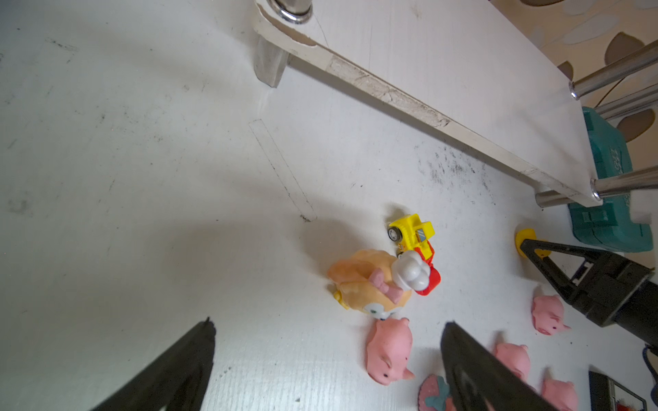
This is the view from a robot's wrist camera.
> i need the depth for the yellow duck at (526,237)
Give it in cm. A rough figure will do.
The camera sees the yellow duck at (526,237) at a depth of 33 centimetres.
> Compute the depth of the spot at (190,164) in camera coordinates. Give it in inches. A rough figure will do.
Seen from the camera, the spot at (190,164) lies at a depth of 6 inches.
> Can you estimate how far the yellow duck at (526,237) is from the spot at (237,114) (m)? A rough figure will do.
Going straight from the spot at (237,114) to the yellow duck at (526,237) covers 0.40 metres.
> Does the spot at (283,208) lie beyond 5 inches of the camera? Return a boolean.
True
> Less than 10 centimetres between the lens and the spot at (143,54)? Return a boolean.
False
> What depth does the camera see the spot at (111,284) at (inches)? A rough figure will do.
Measured from the camera, the spot at (111,284) is 5 inches away.
